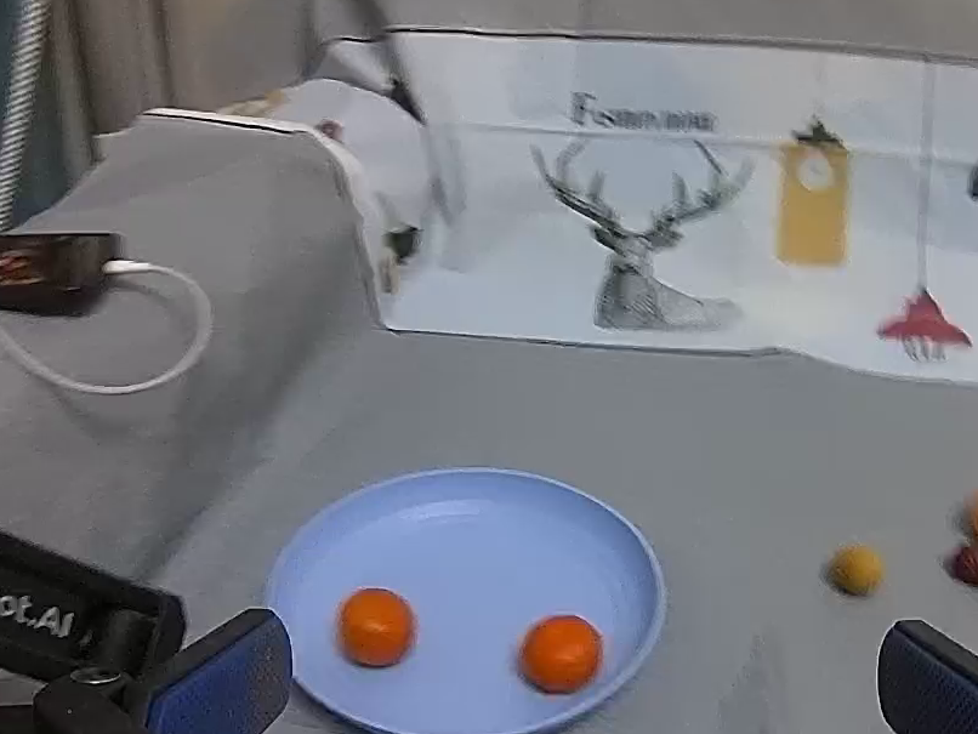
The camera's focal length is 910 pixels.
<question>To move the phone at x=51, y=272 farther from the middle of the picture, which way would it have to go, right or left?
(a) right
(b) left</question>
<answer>(b)</answer>
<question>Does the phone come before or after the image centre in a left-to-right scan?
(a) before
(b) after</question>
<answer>(a)</answer>
